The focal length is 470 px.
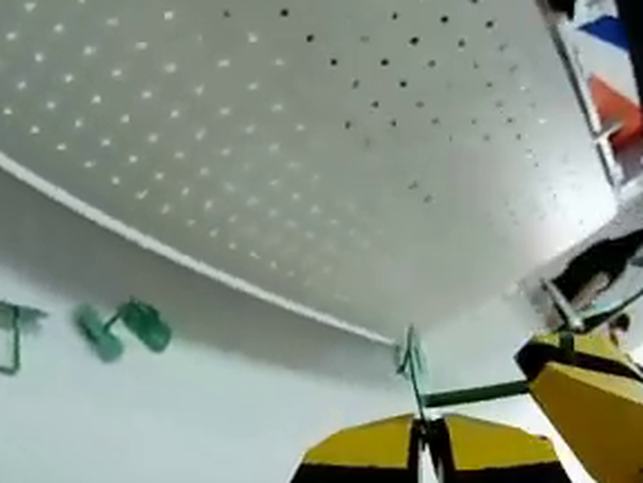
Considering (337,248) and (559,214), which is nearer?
(337,248)

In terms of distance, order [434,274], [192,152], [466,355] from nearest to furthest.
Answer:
1. [192,152]
2. [434,274]
3. [466,355]

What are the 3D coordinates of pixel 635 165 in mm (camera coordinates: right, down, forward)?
(3333, -770, 4208)

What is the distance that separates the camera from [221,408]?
36.9cm

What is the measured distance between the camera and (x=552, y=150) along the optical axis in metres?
0.418

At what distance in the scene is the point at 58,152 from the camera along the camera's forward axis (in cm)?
31.1

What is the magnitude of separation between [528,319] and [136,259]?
1.597 meters

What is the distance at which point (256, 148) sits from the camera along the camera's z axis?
35.0 cm

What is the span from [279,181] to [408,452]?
31.1 centimetres

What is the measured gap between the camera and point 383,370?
0.616 meters

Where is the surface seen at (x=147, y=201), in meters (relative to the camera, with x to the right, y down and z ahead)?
(-0.143, -0.029, 0.369)

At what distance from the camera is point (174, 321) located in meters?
0.385

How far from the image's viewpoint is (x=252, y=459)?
0.357 meters

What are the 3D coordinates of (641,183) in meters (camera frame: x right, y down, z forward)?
(3.595, -0.602, 4.429)

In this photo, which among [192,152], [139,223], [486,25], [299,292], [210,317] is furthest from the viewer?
[299,292]

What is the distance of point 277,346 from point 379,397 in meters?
0.171

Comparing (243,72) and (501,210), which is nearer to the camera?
(243,72)

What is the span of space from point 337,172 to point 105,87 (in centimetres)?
19.7

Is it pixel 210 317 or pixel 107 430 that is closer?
pixel 107 430

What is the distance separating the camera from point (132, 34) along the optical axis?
0.845 ft

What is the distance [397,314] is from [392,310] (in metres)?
0.017

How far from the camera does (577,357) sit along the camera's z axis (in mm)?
109

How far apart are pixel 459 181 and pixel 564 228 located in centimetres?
21.7
